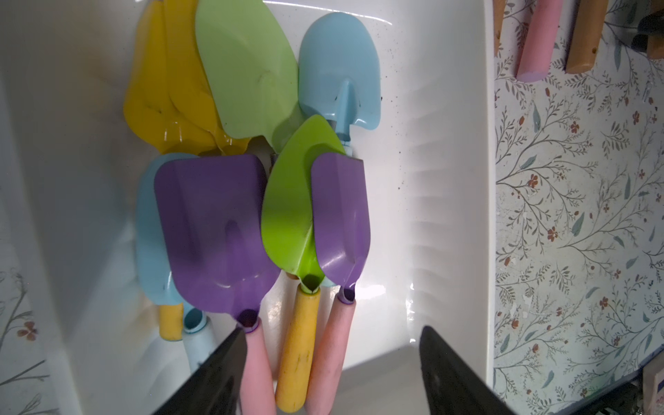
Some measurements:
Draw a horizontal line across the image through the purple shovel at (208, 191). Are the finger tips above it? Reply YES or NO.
NO.
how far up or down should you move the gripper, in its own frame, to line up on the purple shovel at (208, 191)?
Up: 3.6 cm.
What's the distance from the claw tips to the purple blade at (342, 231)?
6.9 cm.
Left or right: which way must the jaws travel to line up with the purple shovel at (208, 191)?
Left.
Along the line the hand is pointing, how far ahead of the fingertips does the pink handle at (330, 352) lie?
4.7 cm.
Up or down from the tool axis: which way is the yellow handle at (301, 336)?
Down.
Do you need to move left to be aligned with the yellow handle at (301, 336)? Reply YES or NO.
YES.
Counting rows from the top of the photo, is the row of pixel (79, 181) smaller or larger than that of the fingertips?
Smaller.
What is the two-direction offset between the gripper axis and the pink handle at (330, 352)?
Left: 0.1 cm, down: 8.1 cm.
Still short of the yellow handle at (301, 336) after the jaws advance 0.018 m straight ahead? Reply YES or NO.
YES.
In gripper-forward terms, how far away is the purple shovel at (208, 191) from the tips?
6.0 cm.
